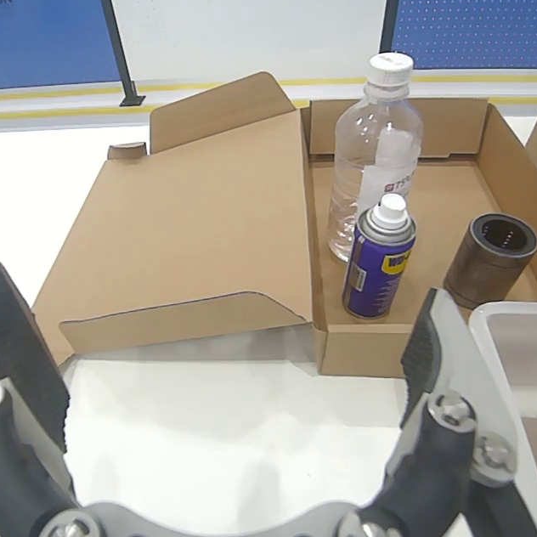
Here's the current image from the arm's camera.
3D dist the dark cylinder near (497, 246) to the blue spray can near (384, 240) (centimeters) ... 12
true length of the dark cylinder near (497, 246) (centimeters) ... 8
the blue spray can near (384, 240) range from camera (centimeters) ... 29
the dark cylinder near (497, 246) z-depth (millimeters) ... 331
